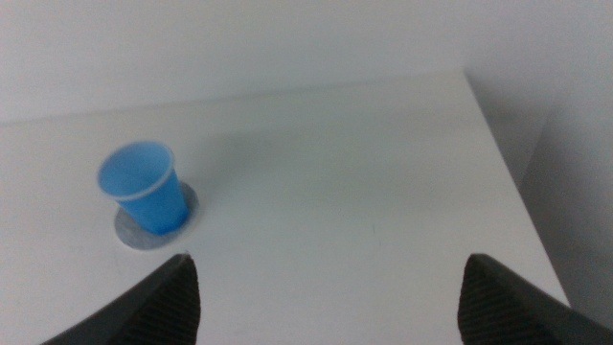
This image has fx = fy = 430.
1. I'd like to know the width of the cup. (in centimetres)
6.3
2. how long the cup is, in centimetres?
9.5
